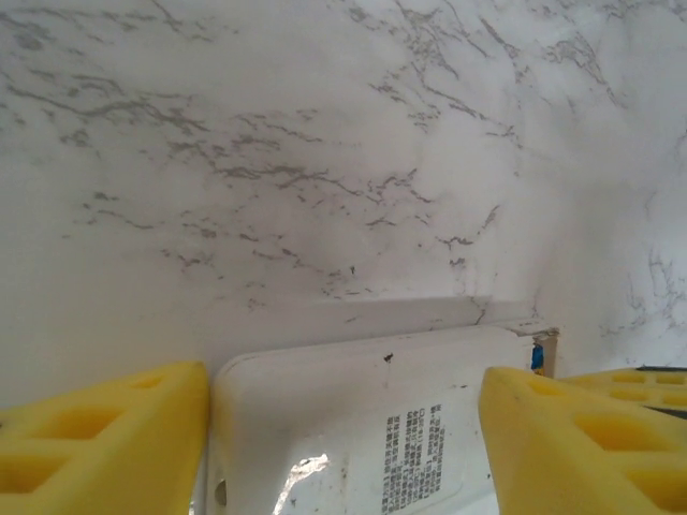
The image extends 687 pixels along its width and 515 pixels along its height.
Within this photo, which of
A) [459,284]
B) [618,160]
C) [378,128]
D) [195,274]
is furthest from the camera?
[618,160]

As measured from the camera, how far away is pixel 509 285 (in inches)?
5.97

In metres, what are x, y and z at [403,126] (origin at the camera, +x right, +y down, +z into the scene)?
(0.017, -0.037, 0.119)

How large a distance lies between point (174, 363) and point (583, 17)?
0.628ft

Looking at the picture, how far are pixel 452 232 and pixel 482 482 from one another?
0.07 metres

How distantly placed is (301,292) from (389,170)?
0.04 metres

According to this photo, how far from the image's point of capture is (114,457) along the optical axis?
5.8 centimetres

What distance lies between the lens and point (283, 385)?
0.296 feet

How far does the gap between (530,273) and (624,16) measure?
0.12 m

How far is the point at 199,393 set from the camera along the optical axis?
0.09 metres

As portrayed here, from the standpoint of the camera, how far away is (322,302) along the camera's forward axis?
10.9 cm

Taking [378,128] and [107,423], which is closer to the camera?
[107,423]

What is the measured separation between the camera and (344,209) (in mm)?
111

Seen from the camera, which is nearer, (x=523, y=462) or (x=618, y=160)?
(x=523, y=462)

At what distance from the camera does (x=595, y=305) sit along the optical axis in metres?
0.19

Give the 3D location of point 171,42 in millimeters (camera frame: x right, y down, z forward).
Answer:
(-35, -43, 85)

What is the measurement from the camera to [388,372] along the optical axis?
0.10m
